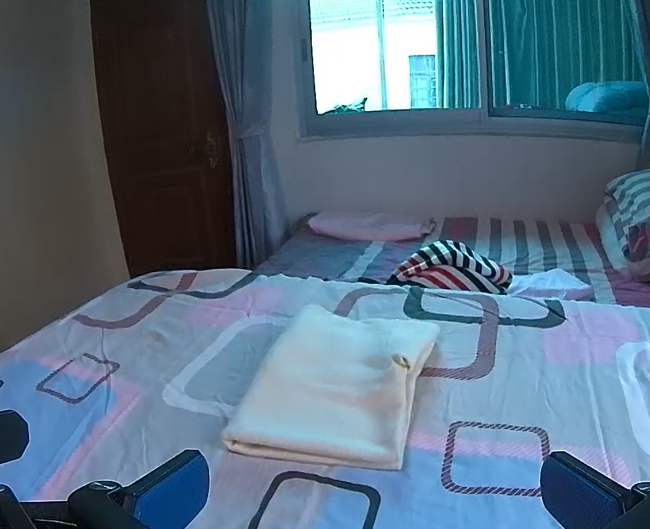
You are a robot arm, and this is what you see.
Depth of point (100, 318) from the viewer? I'd say 0.81 m.
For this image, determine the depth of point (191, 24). Close to 2.22 m.
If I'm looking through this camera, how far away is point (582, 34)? 1.91 m.
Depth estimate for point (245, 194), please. Close to 2.34 m.
